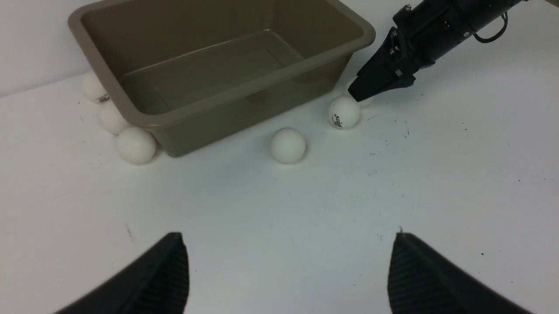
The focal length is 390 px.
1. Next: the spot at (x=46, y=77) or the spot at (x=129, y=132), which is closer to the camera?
spot at (x=129, y=132)
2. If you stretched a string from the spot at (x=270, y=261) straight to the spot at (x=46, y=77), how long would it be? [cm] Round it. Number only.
38
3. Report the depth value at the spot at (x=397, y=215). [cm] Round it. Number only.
42
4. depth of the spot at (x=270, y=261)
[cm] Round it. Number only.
37
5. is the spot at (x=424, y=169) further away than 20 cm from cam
yes
